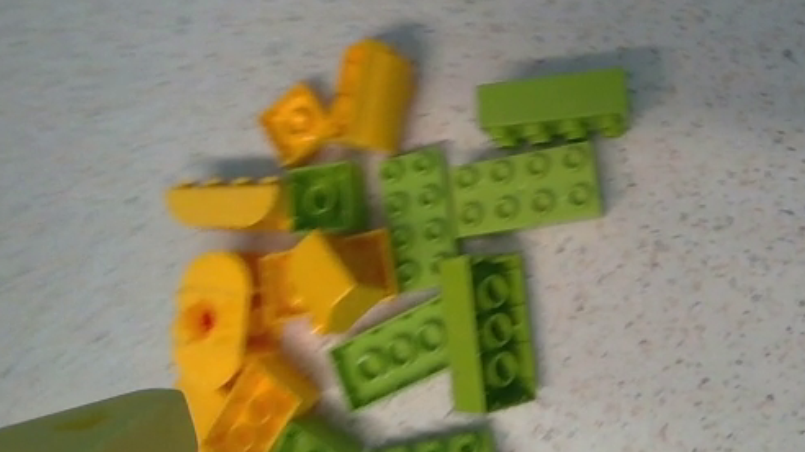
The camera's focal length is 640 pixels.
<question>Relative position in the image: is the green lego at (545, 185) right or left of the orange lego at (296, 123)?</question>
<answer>right</answer>
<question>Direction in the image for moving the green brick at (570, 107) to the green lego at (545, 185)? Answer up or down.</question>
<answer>down</answer>
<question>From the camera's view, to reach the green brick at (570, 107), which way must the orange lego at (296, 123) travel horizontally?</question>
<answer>right</answer>
